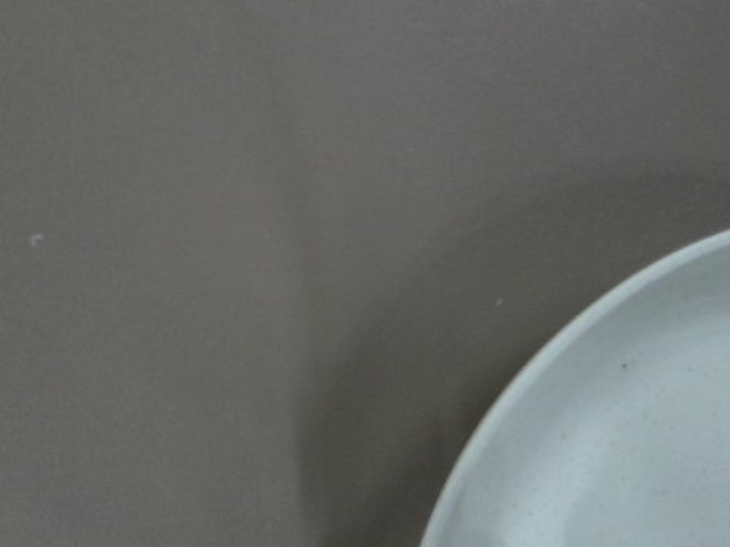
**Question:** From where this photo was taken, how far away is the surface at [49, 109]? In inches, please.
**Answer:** 5.7 in.

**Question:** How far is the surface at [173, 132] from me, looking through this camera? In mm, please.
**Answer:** 150 mm.

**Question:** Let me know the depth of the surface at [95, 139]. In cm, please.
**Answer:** 14.7 cm.

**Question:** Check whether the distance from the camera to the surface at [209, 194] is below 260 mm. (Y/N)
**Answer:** Y.

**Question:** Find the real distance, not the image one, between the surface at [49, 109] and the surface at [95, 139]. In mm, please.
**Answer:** 11 mm.

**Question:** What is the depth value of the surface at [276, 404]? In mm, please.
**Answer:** 156 mm.

